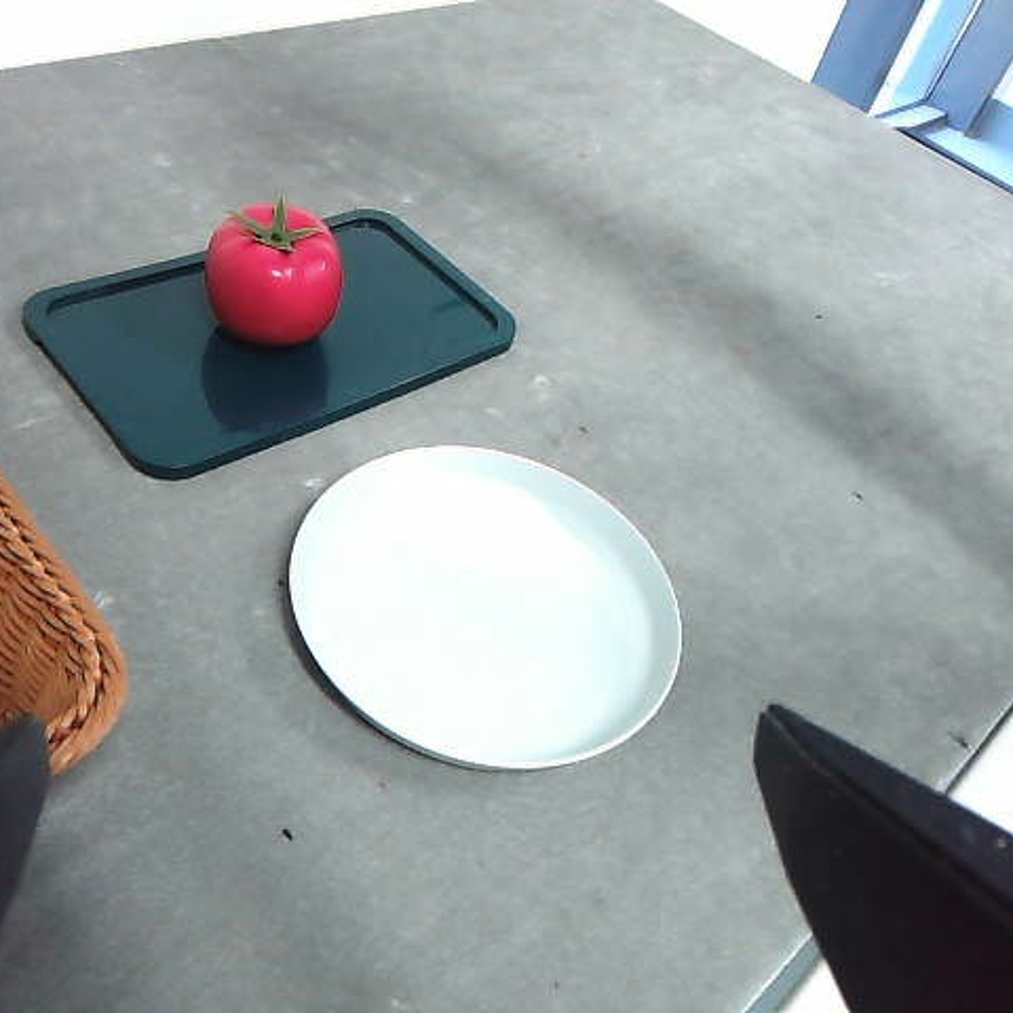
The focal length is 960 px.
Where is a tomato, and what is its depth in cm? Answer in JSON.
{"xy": [271, 264], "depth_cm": 52.3}
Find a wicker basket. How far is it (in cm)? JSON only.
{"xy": [22, 644], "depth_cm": 36.7}
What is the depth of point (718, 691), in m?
0.455
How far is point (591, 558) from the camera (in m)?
0.490
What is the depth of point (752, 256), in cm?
74.6
